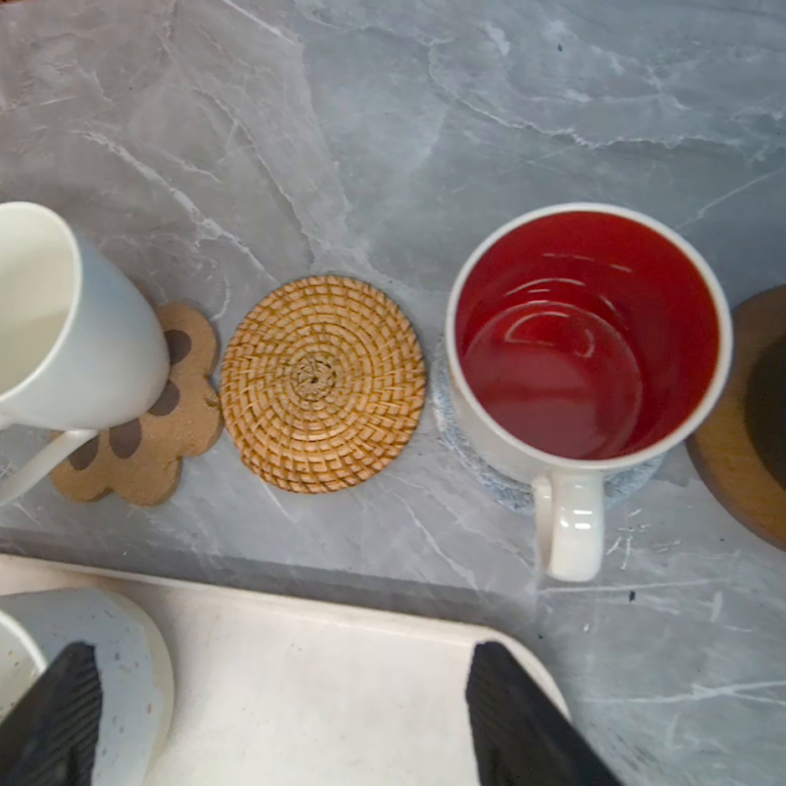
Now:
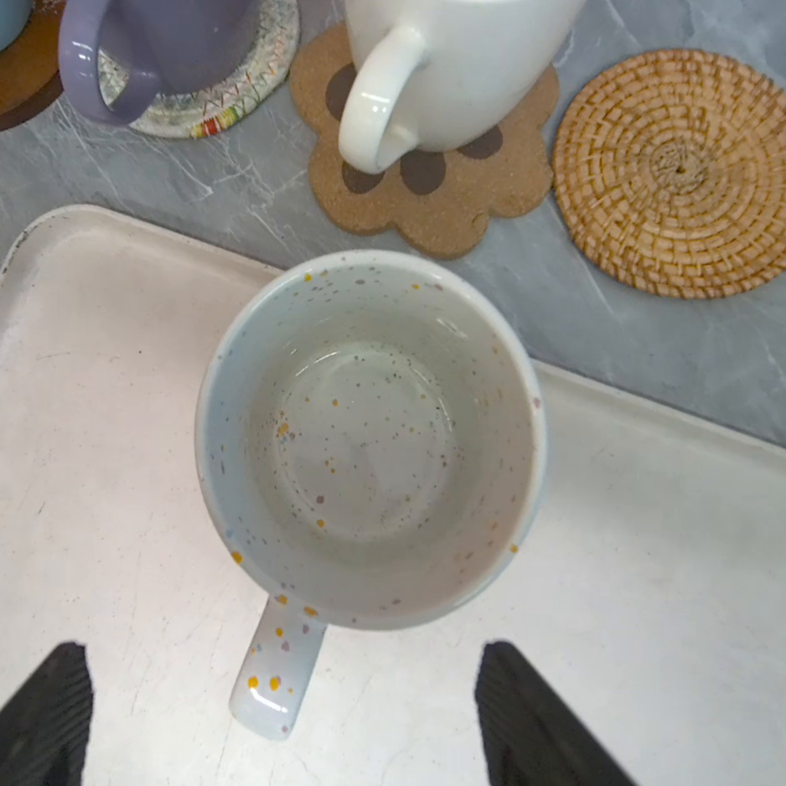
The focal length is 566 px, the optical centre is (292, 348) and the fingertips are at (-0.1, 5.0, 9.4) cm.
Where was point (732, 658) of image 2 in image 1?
out of view
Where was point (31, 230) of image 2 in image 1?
out of view
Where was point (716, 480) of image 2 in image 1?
[384, 651]
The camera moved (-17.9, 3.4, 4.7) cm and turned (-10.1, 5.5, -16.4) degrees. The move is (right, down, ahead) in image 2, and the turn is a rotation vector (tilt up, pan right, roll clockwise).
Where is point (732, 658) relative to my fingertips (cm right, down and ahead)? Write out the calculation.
In image 1: out of view, so can't triangulate
Estimated depth: about 20.8 cm
Right of the camera: about 16.3 cm
Down from the camera: about 10.7 cm
Offset = (right, down, depth) - fingertips = (16.3, 10.7, 20.8) - (-0.1, 5.0, 9.4) = (16.4, 5.7, 11.4) cm
Between the fingers? no
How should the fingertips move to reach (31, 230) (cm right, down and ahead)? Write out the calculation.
In image 1: out of view, so can't triangulate
Estimated depth: about 25.5 cm
Right of the camera: about -11.7 cm
Down from the camera: about -5.0 cm
Offset = (right, down, depth) - fingertips = (-11.7, -5.0, 25.5) - (-0.1, 5.0, 9.4) = (-11.6, -10.0, 16.1) cm
Between the fingers? no
